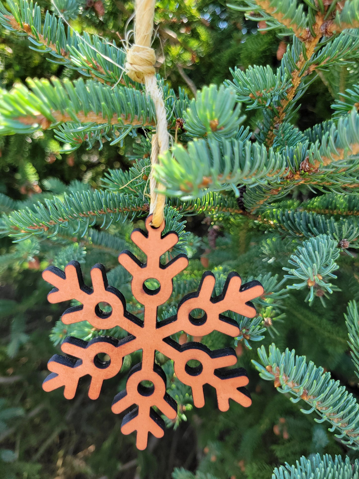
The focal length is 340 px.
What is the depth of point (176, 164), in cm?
9.0
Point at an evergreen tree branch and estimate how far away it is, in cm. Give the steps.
Position in the image: (295, 81)
Edges: (266, 146), (322, 18)
Span in pixels = sqrt((322 - 266)**2 + (146 - 18)**2) = 140 px
Physical span ~ 5.7 cm
Distance = focal length * physical span / span in pixels = 340 * 5.7 / 140 = 13.8 cm
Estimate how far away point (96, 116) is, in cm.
11.7
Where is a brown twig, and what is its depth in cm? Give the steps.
Position in the image: (187, 80)
Edges: (177, 63), (196, 97)
Span in pixels = sqrt((196 - 177)**2 + (97 - 63)**2) = 39 px
Physical span ~ 2.6 cm
Distance = focal length * physical span / span in pixels = 340 * 2.6 / 39 = 22.7 cm
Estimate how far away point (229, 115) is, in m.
0.099
